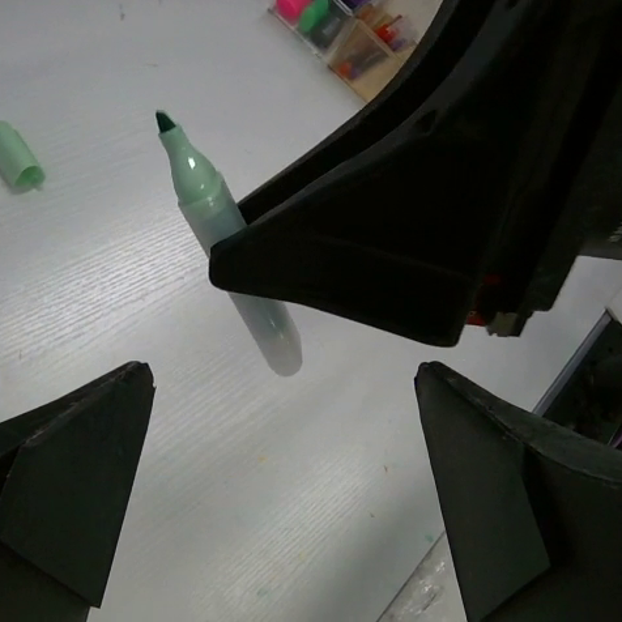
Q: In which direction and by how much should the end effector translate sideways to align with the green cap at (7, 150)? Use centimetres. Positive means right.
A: -18.5
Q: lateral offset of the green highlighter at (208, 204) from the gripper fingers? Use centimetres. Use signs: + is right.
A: -2.1
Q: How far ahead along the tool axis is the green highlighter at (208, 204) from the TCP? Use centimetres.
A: 3.6
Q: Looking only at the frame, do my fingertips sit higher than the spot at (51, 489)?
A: yes
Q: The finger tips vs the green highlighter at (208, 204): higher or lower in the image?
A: lower
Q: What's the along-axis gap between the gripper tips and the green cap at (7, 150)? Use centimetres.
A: 20.9
